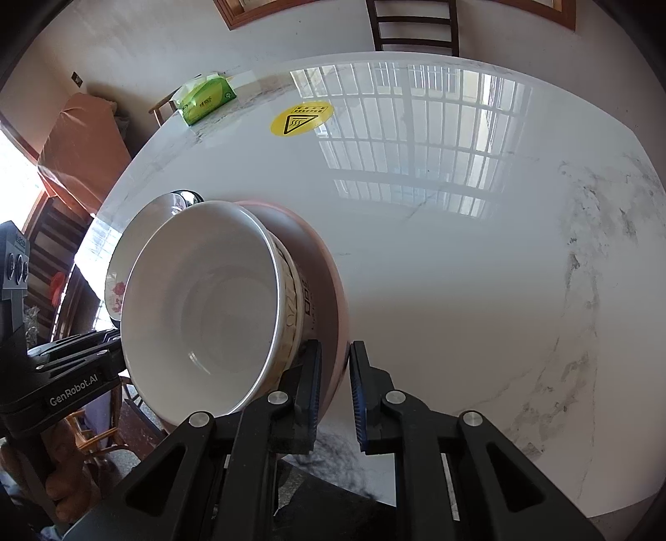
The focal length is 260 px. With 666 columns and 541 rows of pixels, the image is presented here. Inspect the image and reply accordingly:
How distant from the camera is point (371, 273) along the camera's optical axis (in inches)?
7.90

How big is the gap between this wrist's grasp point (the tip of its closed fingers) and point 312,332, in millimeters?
22

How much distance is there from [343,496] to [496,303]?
185 mm

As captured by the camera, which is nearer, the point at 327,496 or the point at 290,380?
the point at 290,380

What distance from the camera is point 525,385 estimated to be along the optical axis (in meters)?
0.136

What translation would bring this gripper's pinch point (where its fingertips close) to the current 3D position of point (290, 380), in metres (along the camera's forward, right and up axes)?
(-0.042, -0.016, 0.001)

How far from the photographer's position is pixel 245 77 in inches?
19.93

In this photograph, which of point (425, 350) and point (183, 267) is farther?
point (425, 350)

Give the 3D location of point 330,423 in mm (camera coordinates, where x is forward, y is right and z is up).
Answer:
(164, -1, -101)

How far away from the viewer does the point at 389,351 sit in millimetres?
175

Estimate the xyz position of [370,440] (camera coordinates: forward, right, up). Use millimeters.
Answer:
(64, 11, -46)

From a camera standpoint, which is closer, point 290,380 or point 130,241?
point 290,380

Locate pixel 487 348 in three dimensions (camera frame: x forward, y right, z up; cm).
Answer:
(15.5, 11.1, -4.7)

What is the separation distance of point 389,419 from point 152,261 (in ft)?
0.497

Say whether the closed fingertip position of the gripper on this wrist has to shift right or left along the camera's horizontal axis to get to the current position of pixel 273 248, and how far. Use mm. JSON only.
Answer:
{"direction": "left", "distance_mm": 25}

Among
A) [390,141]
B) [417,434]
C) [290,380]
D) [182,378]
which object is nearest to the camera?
[417,434]

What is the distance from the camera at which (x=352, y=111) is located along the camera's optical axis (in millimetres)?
296

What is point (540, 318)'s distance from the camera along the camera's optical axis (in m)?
0.149

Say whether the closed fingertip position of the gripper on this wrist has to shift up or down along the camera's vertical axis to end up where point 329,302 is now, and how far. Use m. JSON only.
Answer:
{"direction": "up", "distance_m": 0.027}

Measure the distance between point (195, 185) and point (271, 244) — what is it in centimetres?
30.9

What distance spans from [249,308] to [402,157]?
0.214 metres

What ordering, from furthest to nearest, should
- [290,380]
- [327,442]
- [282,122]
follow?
[282,122], [327,442], [290,380]

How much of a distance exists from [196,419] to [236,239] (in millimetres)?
99

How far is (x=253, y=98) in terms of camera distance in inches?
16.10

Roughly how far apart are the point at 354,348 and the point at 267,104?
0.460m

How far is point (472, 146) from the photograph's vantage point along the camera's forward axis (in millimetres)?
226

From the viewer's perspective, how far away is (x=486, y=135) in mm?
228
